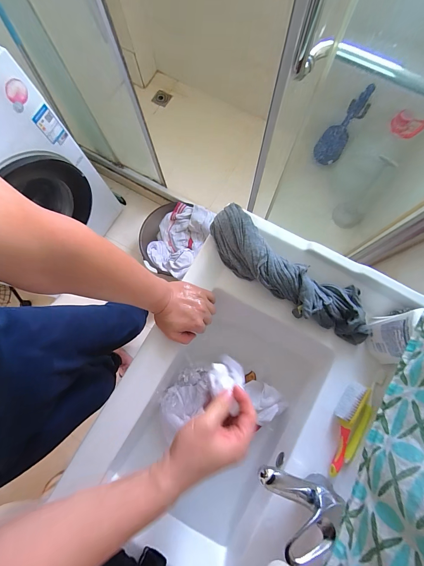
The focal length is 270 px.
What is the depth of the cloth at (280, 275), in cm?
52.8
